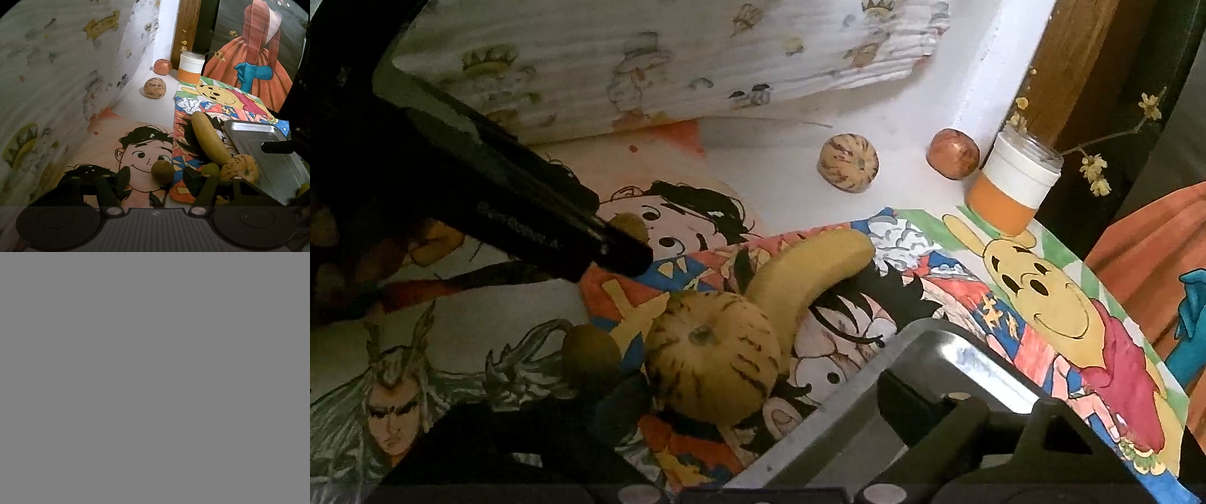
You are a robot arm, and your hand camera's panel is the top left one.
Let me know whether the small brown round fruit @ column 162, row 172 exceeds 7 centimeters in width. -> no
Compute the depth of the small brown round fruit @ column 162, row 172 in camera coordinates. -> approx. 16 centimeters
